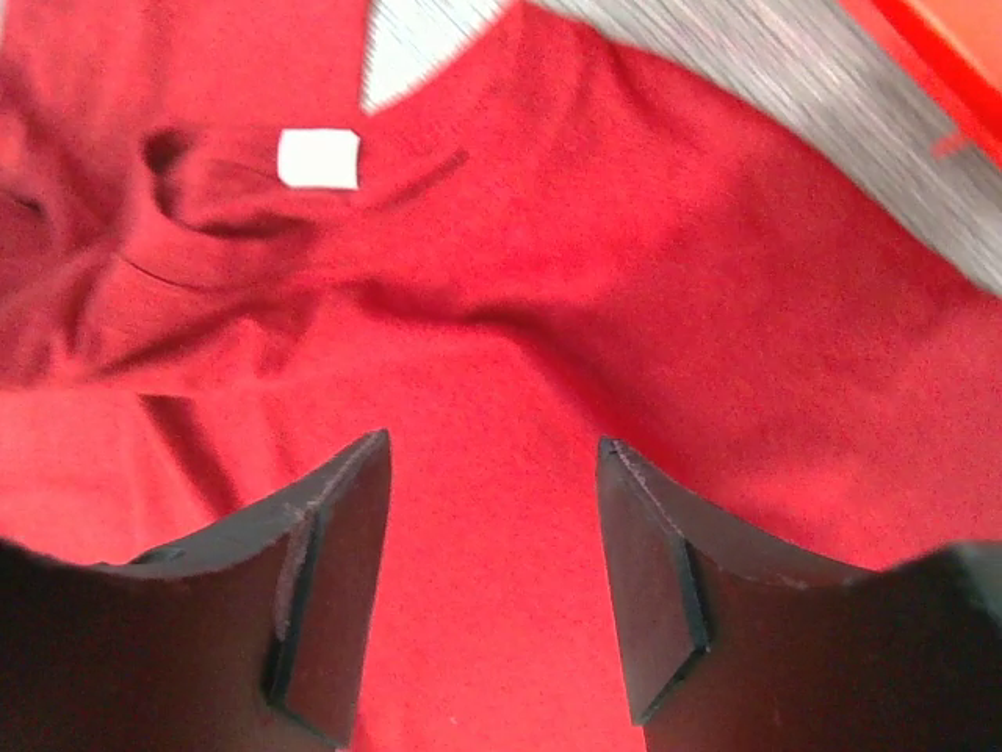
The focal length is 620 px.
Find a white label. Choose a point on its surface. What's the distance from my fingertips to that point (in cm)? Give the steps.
Where the fingertips would meet: pixel (491, 449), depth: about 14.9 cm
White label: pixel (318, 157), depth: about 23.2 cm
Forward = object depth - fingertip depth = 23.2 - 14.9 = 8.3 cm
Right of the fingertips: about -6.7 cm
Down from the fingertips: about -10.1 cm
Distance = sqrt(forward^2 + right^2 + down^2) = sqrt(8.3^2 + (-6.7)^2 + (-10.1)^2) = 14.7 cm
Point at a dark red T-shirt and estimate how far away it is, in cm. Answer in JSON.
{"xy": [583, 249], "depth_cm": 20.8}
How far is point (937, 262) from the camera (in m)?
0.175
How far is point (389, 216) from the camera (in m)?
0.229
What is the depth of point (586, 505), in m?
0.223
